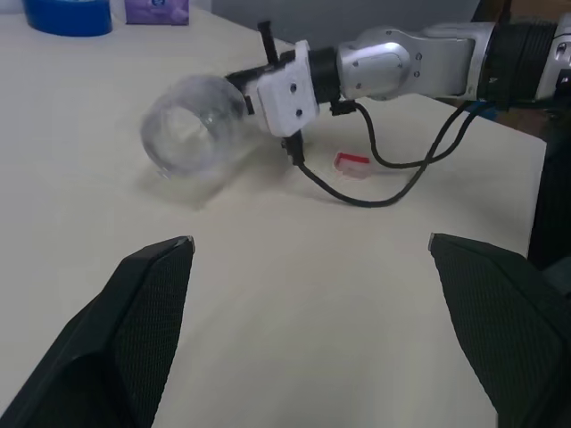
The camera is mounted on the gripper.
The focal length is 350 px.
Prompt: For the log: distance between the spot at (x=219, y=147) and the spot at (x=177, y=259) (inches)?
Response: About 7.6 in.

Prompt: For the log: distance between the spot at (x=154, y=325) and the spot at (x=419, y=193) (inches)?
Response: About 13.2 in.

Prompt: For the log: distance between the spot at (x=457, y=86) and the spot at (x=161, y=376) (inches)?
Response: About 12.2 in.

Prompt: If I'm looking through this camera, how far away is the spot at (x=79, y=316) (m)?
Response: 0.065 m or so.

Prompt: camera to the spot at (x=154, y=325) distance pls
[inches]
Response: Somewhere near 2.9 in.

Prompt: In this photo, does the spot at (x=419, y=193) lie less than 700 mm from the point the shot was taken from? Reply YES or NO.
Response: YES

